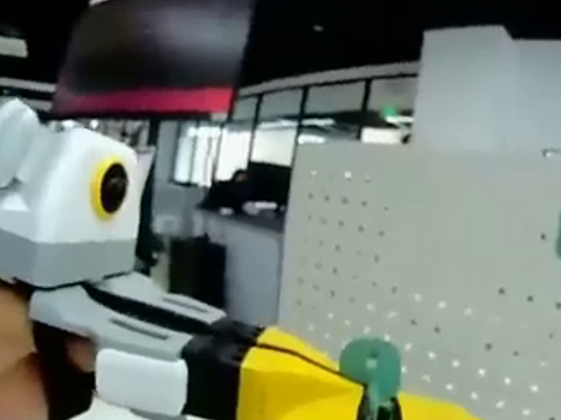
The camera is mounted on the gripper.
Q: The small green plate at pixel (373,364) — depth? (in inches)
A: 4.6in
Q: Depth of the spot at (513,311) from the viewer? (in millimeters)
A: 242mm
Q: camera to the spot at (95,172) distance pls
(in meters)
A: 0.137m
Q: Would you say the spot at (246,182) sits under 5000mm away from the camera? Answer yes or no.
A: Yes
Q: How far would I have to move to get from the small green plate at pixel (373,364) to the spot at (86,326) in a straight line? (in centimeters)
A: 10.1cm
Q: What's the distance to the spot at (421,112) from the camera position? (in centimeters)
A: 280.5cm
